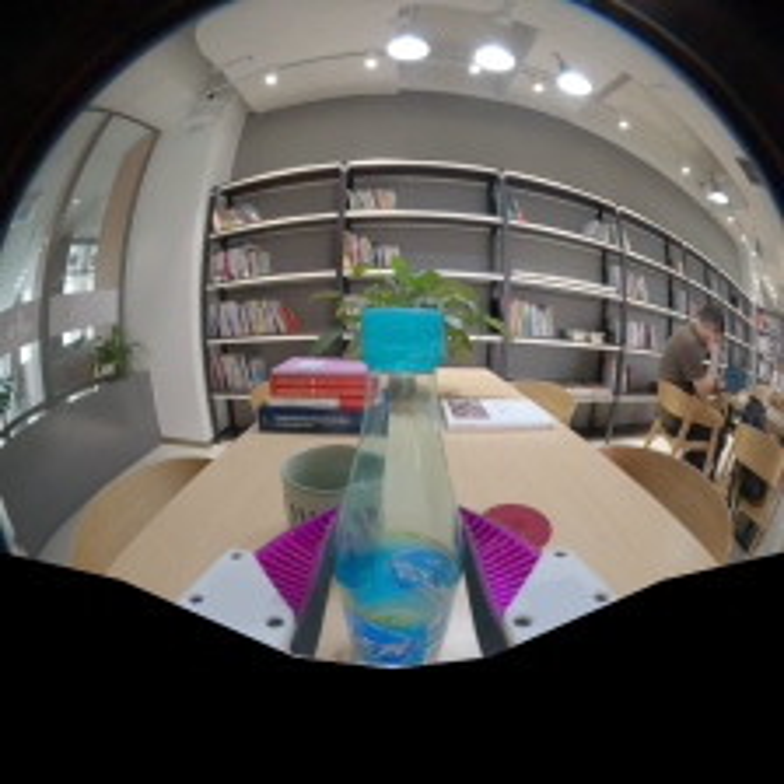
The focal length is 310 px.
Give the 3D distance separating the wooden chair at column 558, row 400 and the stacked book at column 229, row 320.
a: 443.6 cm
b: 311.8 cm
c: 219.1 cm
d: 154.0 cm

c: 219.1 cm

